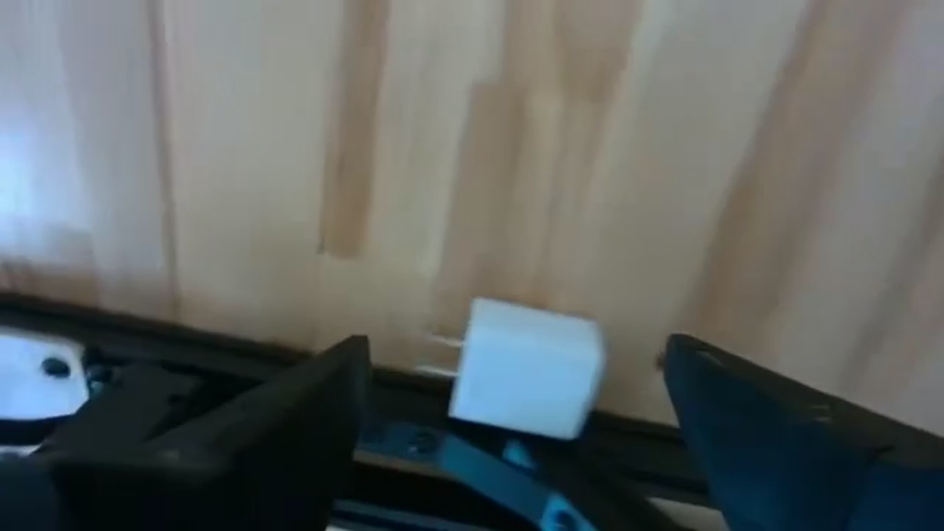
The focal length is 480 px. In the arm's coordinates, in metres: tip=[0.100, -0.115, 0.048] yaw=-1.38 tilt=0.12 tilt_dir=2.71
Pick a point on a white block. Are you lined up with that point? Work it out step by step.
White block: pixel (533, 362)
Where the gripper would land: (518, 252)
Error right in the image ≈ 0.006 m
Error up in the image ≈ -0.029 m
Image right, in the arm's axes = (cos(yaw), sin(yaw)) = (cos(-1.38), sin(-1.38)) = (0.190, -0.982)
Image up, in the arm's axes = (-sin(yaw), cos(yaw)) = (0.982, 0.190)
Move = error right × image right + error up × image up = 0.006 × (0.190, -0.982) + (-0.029) × (0.982, 0.190) = (-0.027, -0.011) m
Goal = tip + move = (0.100, -0.115) + (-0.027, -0.011) = (0.073, -0.126) m
Length of the move = √((-0.027)² + (-0.011)²) = 0.029 m
Lined up (within 0.02 m)? 0.029 ≥ 0.02, so no
